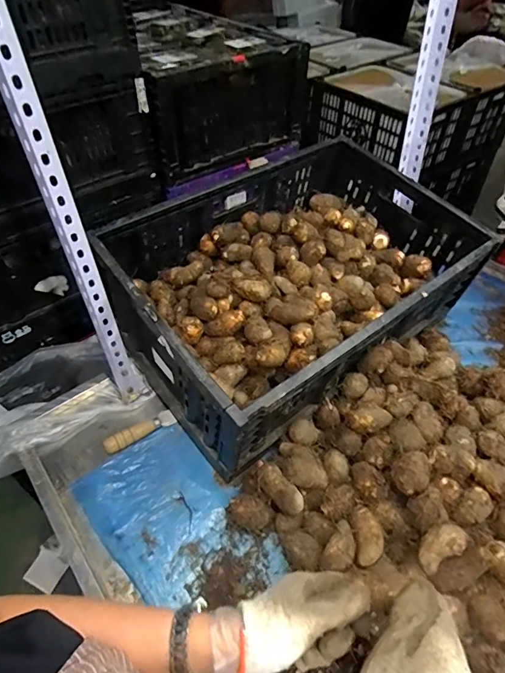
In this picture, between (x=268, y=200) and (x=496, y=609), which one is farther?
(x=268, y=200)

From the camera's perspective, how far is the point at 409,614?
34.3cm

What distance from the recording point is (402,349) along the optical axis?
0.743 metres

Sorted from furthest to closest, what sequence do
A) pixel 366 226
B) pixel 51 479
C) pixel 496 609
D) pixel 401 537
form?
pixel 366 226, pixel 51 479, pixel 401 537, pixel 496 609

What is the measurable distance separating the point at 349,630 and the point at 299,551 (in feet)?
0.625

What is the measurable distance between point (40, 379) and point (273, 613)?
0.881 meters

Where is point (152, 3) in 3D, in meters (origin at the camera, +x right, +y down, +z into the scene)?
(-0.295, -0.978, 1.221)

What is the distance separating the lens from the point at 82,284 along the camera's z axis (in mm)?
562

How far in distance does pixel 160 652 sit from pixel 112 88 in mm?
853

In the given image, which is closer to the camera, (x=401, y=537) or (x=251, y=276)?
(x=401, y=537)

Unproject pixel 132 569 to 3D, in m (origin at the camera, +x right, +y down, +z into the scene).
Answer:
(-0.168, 0.325, 0.575)

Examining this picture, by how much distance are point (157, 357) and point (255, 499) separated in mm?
277

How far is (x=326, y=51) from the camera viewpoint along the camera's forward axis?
6.014 feet

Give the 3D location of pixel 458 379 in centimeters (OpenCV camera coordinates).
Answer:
(34.3, 7.1, 70.5)

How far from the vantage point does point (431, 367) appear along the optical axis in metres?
0.721

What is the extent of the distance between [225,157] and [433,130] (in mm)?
910

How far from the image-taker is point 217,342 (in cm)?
67.8

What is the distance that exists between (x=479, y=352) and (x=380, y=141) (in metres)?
1.025

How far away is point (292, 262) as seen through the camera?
76.3 centimetres

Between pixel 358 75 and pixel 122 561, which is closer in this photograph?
pixel 122 561

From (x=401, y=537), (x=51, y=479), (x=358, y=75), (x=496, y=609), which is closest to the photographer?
(x=496, y=609)

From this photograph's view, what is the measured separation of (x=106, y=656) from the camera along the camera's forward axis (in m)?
0.307

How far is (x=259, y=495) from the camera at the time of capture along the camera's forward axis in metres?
0.609
